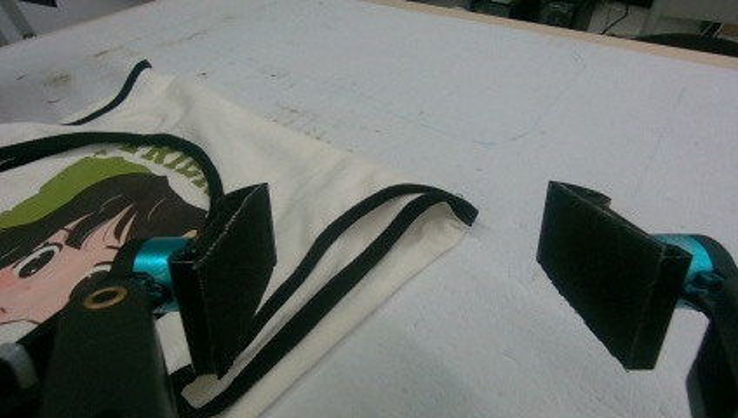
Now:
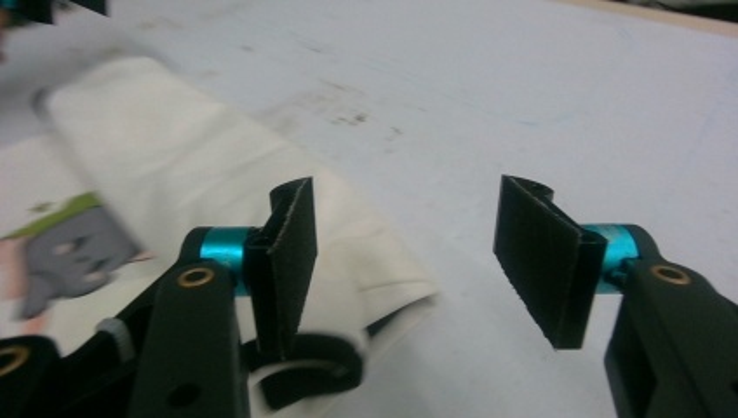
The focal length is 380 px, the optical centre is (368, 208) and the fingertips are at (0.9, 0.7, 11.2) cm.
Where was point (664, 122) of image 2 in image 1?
[618, 139]
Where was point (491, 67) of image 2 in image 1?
[448, 89]
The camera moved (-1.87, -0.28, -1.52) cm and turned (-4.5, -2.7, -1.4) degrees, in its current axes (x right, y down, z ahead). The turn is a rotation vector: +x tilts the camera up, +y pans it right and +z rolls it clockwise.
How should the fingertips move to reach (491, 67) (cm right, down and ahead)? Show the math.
Same point in image 1: (448, 89)
Lens distortion: small
With the camera's turn undone = (448, 89) rotated by (4.5, 2.7, 1.4) degrees = (473, 56)
Disparity in x = 473 - 491 = -18 px
Pixels from centre = 473 - 368 = 105 px
Depth = (focal length × move right - pixels from centre × move ahead) / disparity = (380 × (-1.87) - 105 × (-1.52)) / (-18) = (-710.6 - (-159.6)) / (-18) = -551 / (-18) = 30.6 cm
Right of the camera ≈ 10.0 cm
Down from the camera ≈ -11.5 cm
Offset = (right, down, depth) - fingertips = (10.0, -11.5, 30.6) - (0.9, 0.7, 11.2) = (9.1, -12.2, 19.4) cm
Is that point where the fingertips would close? no
